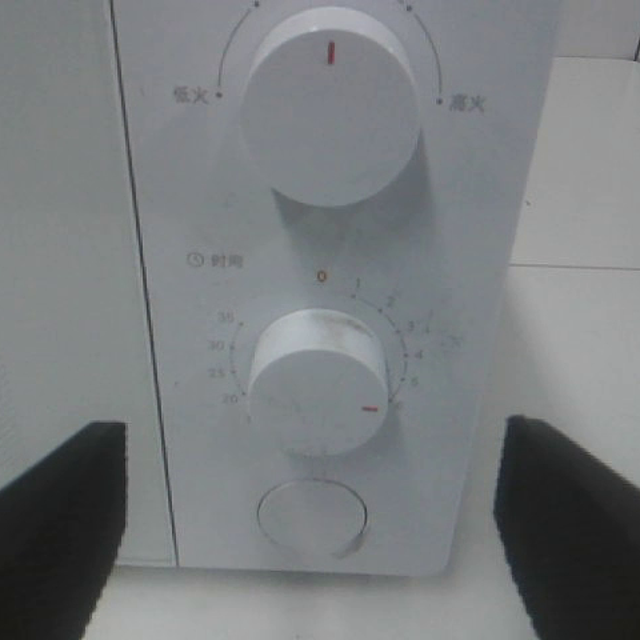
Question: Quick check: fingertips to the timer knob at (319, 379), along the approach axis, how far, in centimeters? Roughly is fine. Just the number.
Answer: 5

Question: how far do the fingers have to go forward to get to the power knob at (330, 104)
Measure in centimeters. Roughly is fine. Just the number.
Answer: 4

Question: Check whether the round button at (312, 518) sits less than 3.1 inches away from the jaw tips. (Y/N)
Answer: N

